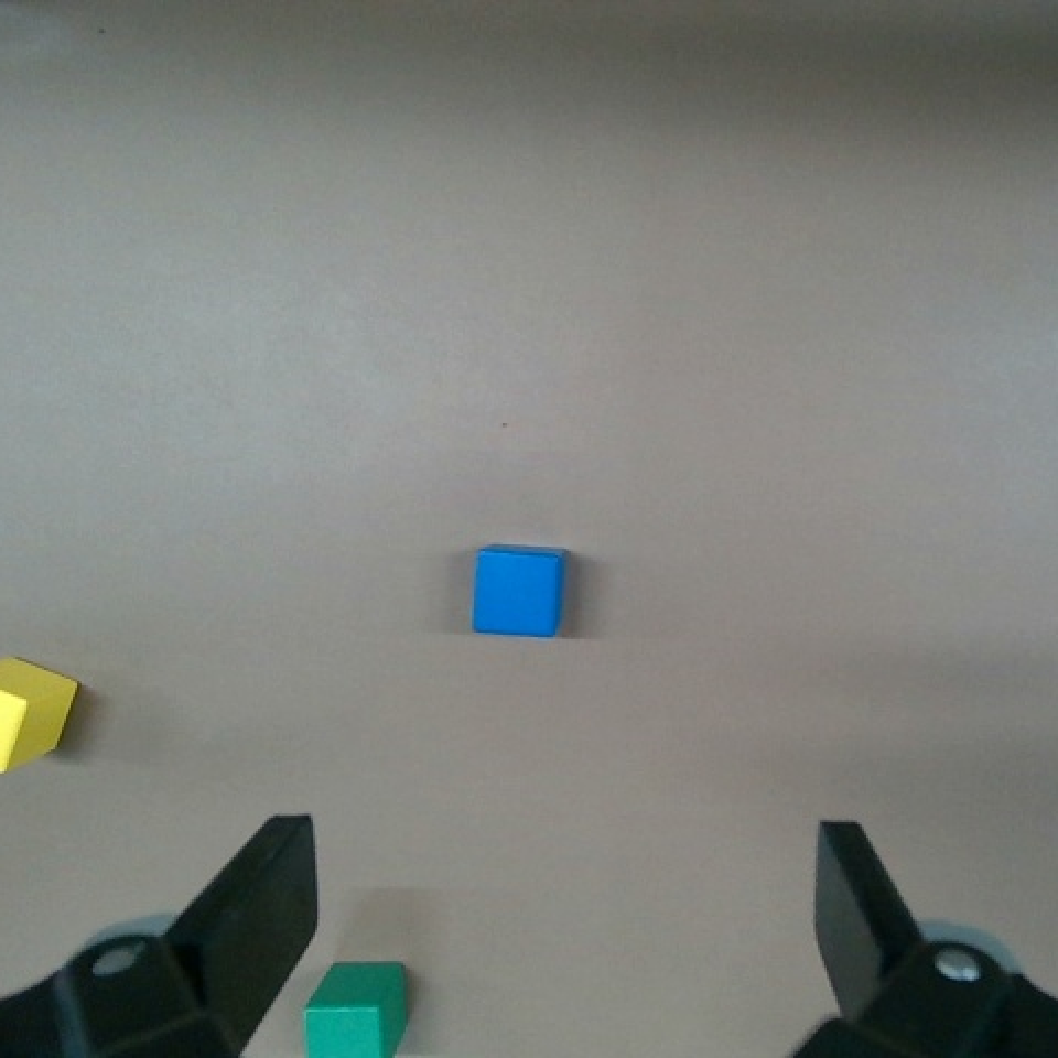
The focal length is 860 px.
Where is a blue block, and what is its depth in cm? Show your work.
Location: (516, 591)
Edges: (473, 588), (568, 594)
Span in the image = sqrt((568 - 473)**2 + (594 - 588)**2) = 95 px
True span ~ 5.6 cm
Depth = focal length * true span / span in the image = 860 * 5.6 / 95 = 50.7 cm
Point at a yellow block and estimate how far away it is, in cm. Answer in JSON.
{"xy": [5, 713], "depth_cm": 51.3}
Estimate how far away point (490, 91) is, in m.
0.535
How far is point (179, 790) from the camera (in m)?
0.569
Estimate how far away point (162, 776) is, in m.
0.568
